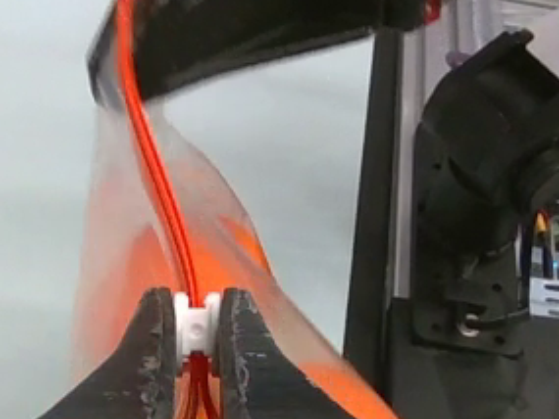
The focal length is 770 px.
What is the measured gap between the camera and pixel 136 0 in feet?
0.582

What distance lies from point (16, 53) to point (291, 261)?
0.957 ft

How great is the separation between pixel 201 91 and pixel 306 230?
0.516 feet

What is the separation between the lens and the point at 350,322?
1.638ft

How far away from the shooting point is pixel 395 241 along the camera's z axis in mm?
540

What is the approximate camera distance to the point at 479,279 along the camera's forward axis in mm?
510

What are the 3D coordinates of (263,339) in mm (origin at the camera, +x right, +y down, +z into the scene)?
(-3, 20, 118)

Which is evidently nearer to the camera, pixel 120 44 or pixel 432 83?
pixel 120 44

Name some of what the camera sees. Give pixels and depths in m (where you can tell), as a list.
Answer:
- zipper [157, 165]
- white slider [199, 318]: 0.129 m

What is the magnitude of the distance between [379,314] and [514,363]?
0.286ft

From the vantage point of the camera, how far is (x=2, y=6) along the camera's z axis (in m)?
0.650

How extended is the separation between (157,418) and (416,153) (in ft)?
1.693

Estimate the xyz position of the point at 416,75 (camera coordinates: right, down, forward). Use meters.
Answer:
(0.114, -0.113, 0.661)

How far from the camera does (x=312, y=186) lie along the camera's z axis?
1.857ft

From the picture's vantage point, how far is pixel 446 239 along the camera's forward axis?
1.706ft

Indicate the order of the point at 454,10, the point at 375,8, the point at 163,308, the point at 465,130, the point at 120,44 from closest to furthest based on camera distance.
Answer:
the point at 163,308, the point at 120,44, the point at 375,8, the point at 465,130, the point at 454,10

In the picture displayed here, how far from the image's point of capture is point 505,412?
46.3 centimetres

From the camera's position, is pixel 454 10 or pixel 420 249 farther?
pixel 454 10
